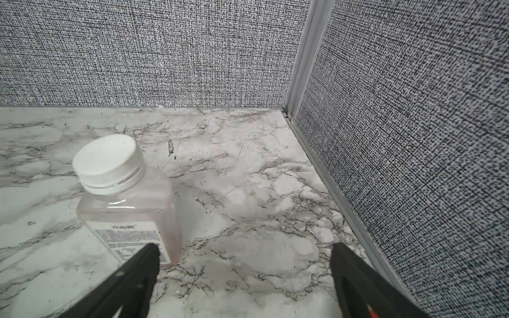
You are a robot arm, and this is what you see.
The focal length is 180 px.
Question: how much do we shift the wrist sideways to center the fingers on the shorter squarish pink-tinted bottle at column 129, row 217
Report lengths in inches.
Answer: Left: 3.6 inches.

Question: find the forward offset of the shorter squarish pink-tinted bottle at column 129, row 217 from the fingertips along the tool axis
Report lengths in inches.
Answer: Around 1.5 inches.

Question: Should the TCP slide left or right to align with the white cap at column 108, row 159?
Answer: Left.

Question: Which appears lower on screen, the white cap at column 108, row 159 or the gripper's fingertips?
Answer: The gripper's fingertips.

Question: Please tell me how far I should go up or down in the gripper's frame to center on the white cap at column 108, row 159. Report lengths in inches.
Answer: Up: 1.2 inches.

